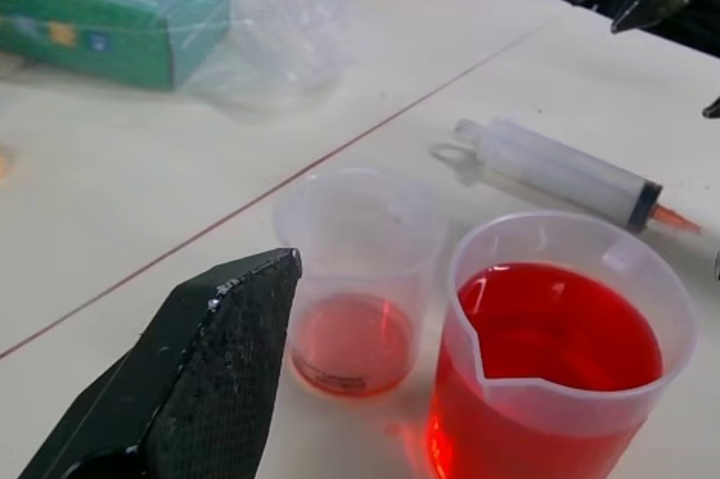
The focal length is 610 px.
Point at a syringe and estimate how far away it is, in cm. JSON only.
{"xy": [562, 169], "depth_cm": 41.9}
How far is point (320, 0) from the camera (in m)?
0.52
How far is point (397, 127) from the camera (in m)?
0.46
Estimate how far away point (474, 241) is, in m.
0.23
